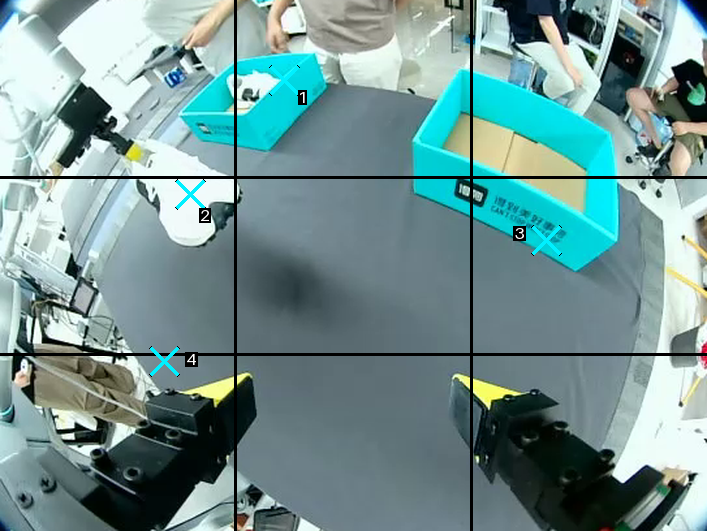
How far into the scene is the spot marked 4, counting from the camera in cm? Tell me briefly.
Close to 50.7cm.
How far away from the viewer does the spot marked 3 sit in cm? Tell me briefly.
39.3cm.
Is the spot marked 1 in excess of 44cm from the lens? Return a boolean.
True
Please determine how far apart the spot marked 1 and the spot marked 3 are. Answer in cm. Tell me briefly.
Approximately 69.3cm.
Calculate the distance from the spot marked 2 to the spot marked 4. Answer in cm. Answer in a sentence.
It's about 46.5cm.
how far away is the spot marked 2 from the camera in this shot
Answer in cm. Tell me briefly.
Approximately 27.2cm.
